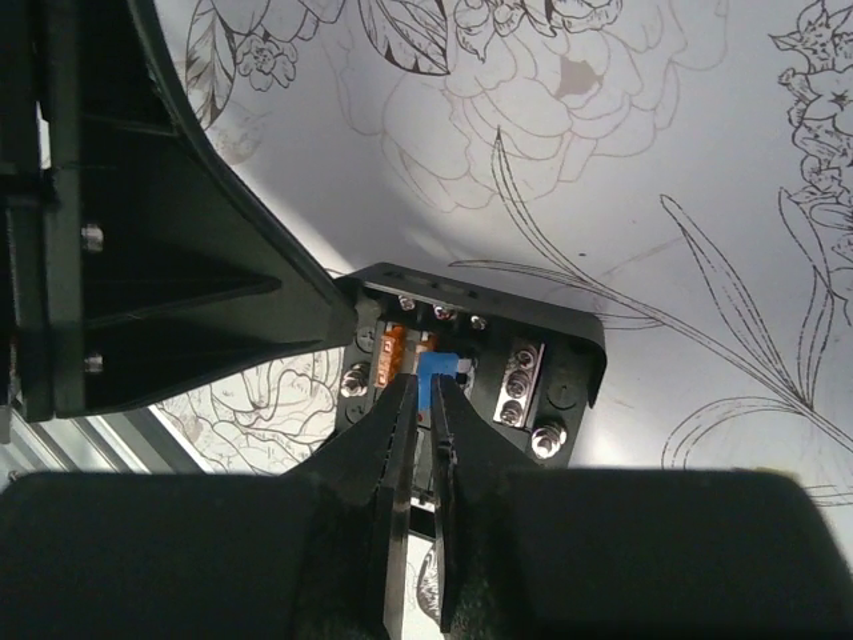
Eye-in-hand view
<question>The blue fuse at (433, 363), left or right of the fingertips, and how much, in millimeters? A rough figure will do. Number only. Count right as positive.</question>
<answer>7</answer>
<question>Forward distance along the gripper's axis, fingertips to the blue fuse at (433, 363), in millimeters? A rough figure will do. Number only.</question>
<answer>14</answer>
